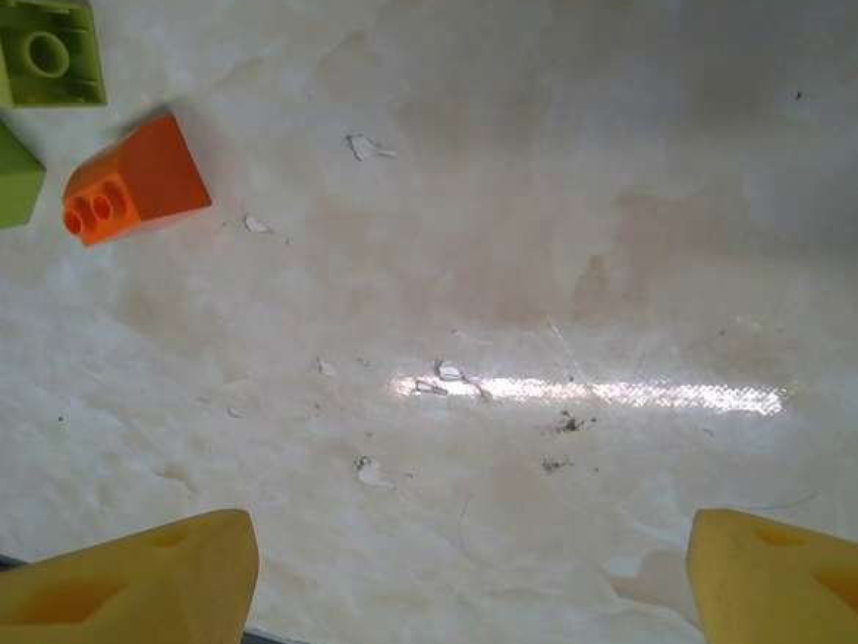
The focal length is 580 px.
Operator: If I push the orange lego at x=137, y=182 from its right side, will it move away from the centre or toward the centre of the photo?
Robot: away from the centre
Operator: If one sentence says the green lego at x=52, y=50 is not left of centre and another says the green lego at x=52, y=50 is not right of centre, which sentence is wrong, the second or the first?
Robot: the first
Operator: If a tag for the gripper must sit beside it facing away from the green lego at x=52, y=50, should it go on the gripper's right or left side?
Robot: right
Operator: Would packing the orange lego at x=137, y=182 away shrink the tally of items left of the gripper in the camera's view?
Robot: yes
